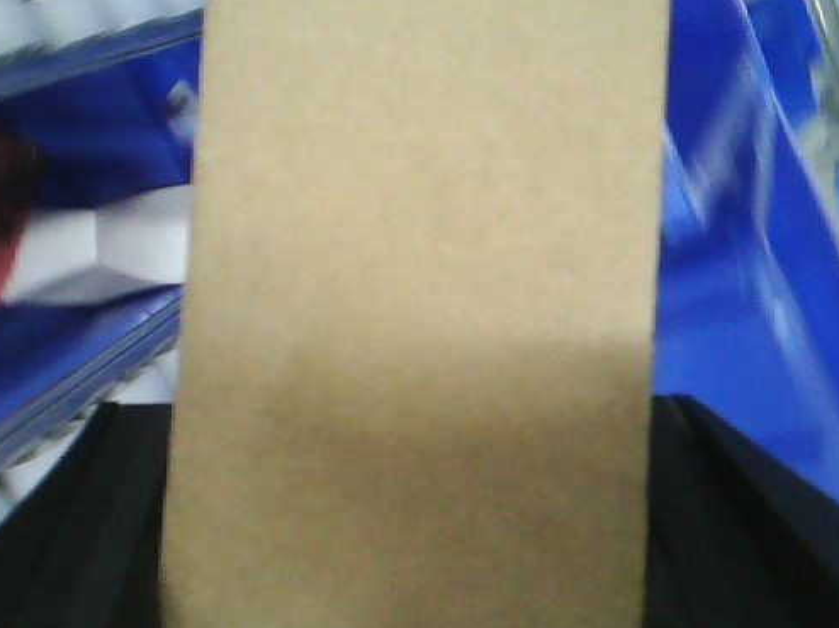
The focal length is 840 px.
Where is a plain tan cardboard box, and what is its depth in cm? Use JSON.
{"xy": [411, 416], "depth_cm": 9.0}
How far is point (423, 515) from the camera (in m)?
0.088
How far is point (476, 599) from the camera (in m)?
0.087
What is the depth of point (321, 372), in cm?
9.2
